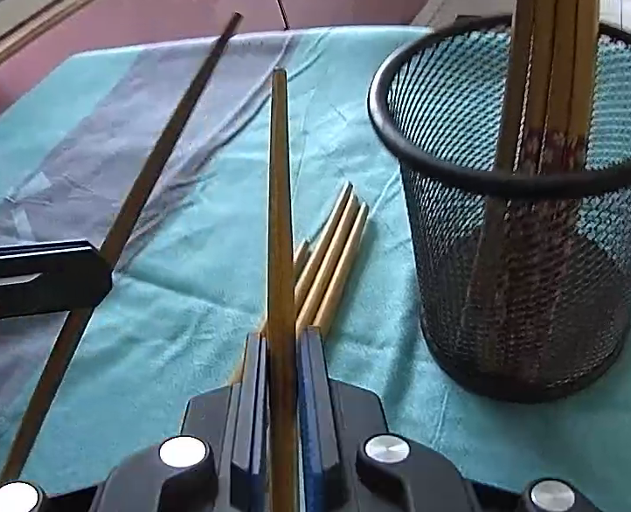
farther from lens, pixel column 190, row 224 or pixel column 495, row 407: pixel column 190, row 224
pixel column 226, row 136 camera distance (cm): 31.8
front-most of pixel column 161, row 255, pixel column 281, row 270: pixel column 281, row 270
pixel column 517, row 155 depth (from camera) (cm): 15.4
